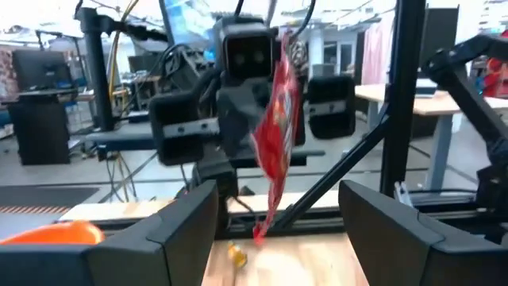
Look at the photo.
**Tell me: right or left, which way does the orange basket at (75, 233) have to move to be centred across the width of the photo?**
right

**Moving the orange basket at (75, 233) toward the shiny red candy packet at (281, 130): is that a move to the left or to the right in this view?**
right

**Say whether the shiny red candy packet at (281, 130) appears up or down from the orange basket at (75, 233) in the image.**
up

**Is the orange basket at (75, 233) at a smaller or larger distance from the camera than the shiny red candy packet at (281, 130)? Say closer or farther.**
farther

